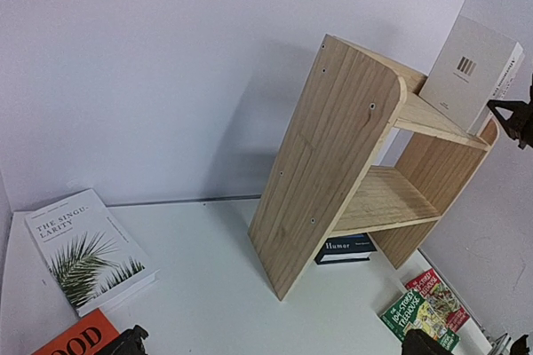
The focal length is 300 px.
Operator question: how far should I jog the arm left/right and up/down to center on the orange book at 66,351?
Needs 316 mm to the left and 268 mm down to point at the orange book at 66,351.

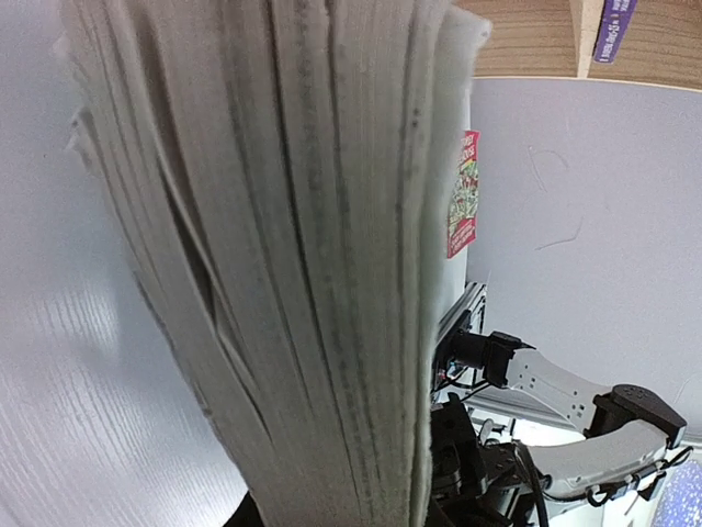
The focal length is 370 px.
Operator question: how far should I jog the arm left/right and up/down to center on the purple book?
Needs 183 mm to the right and 161 mm up to point at the purple book.

